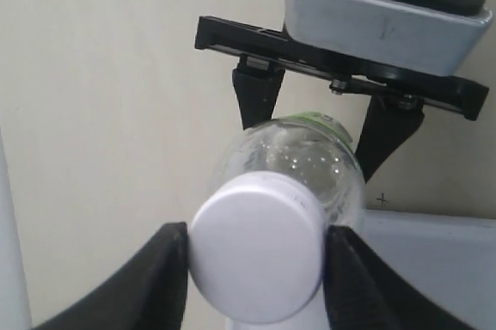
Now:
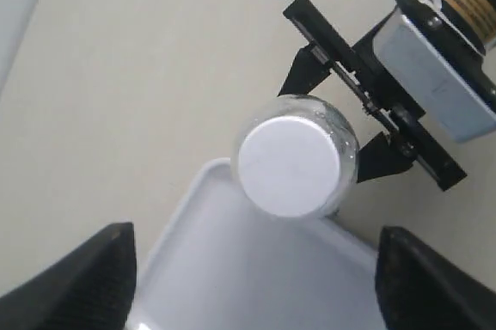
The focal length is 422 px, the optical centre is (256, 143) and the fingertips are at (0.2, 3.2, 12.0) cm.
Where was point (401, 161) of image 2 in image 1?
[408, 118]
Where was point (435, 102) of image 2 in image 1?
[394, 48]
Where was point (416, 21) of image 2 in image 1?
out of view
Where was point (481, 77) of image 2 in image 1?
out of view
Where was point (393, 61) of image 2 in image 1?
[318, 34]
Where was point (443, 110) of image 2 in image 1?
[409, 52]
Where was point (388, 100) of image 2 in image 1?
[350, 67]
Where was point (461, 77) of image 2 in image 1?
[401, 3]
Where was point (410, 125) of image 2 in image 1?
[395, 75]
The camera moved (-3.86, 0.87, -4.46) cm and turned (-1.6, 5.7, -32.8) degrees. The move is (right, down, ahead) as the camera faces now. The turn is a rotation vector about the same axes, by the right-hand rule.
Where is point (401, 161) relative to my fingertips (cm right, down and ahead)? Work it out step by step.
In image 1: (408, 118)
Lens distortion: small
With the camera's turn undone = (408, 118) rotated by (1.6, -5.7, 32.8) degrees = (357, 180)
Disparity in x = 357 - 401 = -44 px
Pixels from centre = 357 - 256 = 101 px
Depth = (focal length * move right - pixels from centre * move ahead) / disparity = (422 * (-3.86) - 101 * (-4.46)) / (-44) = (-1628.92 - (-450.46)) / (-44) = -1178.46 / (-44) = 26.8 cm
Right of the camera = (x - centre x) * depth / focal length = (401 - 256) * 26.8 / 422 = 9.2 cm
Down from the camera = (y - centre y) * depth / focal length = (161 - 143) * 26.8 / 422 = 1.1 cm
Offset = (right, down, depth) - fingertips = (9.2, 1.1, 26.8) - (0.2, 3.2, 12.0) = (9.0, -2.1, 14.8) cm
Would closing now pinch that exact spot? no
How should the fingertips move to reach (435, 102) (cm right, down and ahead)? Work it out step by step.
In image 1: (394, 48)
Lens distortion: small
With the camera's turn undone = (394, 48) rotated by (1.6, -5.7, 32.8) degrees = (383, 116)
Disparity in x = 383 - 435 = -52 px
Pixels from centre = 383 - 256 = 127 px
Depth = (focal length * move right - pixels from centre * move ahead) / disparity = (422 * (-3.86) - 127 * (-4.46)) / (-52) = (-1628.92 - (-566.42)) / (-52) = -1062.5 / (-52) = 20.4 cm
Right of the camera = (x - centre x) * depth / focal length = (435 - 256) * 20.4 / 422 = 8.7 cm
Down from the camera = (y - centre y) * depth / focal length = (102 - 143) * 20.4 / 422 = -2.0 cm
Offset = (right, down, depth) - fingertips = (8.7, -2.0, 20.4) - (0.2, 3.2, 12.0) = (8.5, -5.2, 8.4) cm
Would closing now pinch that exact spot? no
